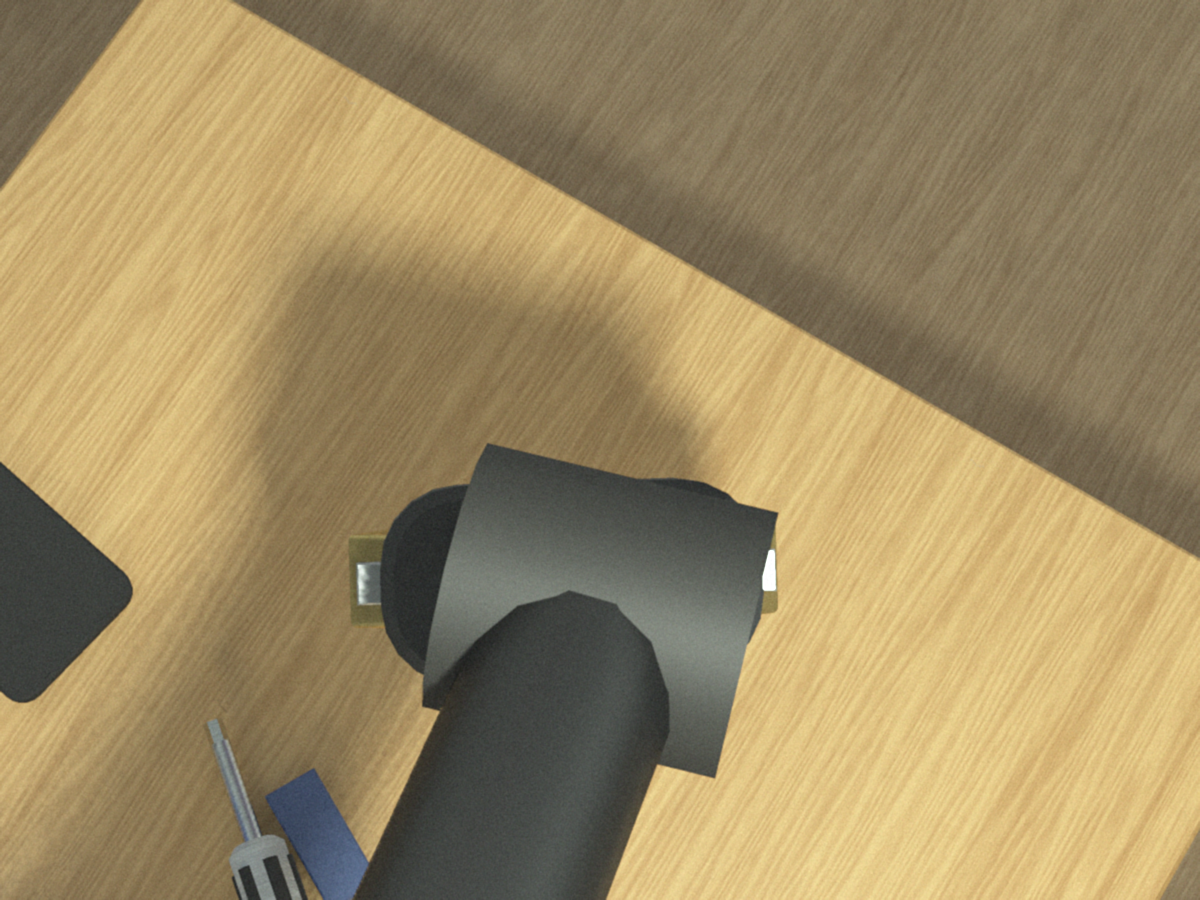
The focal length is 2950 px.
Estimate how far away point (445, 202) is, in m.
1.316
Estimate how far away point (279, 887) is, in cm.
119.3
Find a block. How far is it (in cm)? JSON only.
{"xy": [319, 836], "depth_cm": 121.3}
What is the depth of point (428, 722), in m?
1.241
